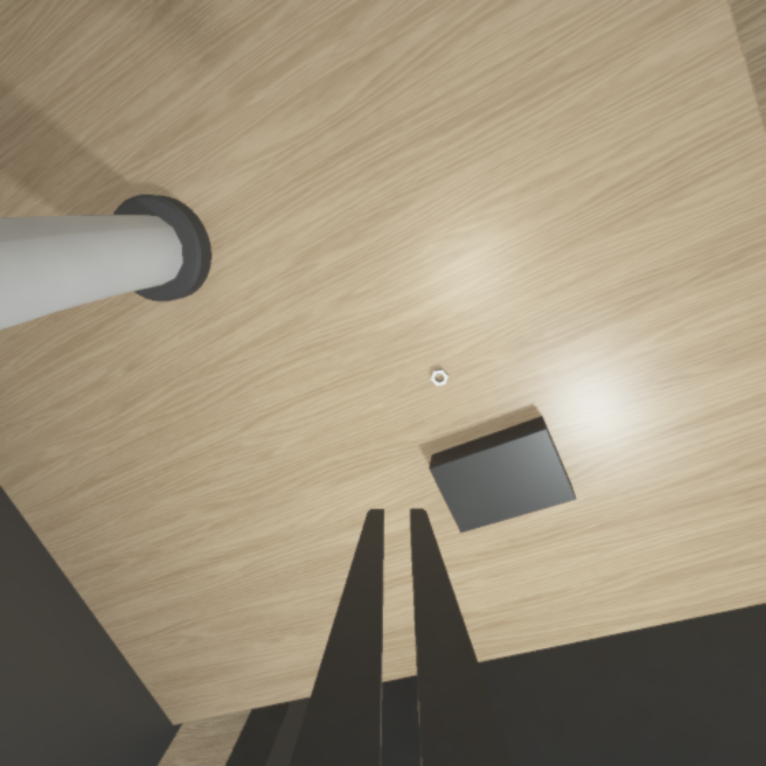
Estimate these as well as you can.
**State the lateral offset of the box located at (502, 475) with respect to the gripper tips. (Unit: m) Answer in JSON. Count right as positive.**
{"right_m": 0.094}

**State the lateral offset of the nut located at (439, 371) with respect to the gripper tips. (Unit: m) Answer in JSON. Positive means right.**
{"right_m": 0.041}

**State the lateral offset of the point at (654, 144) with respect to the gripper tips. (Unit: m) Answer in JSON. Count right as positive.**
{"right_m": 0.182}

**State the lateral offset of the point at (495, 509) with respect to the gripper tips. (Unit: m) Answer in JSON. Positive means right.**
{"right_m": 0.091}

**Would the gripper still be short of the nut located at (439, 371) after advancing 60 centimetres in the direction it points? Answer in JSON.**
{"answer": false}

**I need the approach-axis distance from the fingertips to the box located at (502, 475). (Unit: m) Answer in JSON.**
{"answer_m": 0.209}

